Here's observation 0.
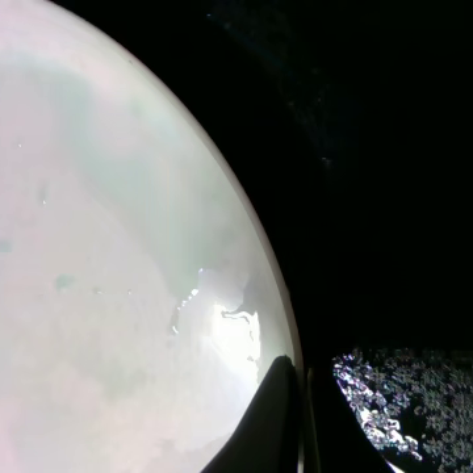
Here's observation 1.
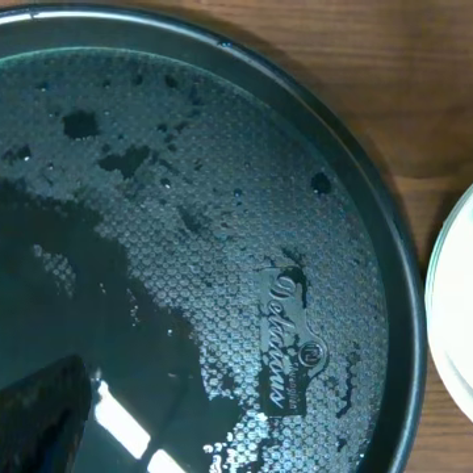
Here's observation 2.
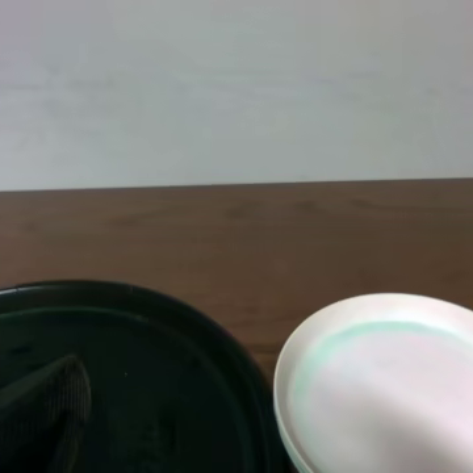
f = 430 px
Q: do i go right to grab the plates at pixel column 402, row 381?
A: yes
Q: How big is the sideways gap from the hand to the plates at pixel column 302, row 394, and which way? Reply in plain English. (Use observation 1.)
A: Probably 0.6 cm to the right.
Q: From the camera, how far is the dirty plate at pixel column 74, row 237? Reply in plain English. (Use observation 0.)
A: 12.0 cm.
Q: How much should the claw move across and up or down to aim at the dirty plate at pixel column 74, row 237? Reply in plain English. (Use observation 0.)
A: Move the gripper 6.1 cm to the left and 2.1 cm up.
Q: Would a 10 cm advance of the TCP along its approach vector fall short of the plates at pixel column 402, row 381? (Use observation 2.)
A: yes
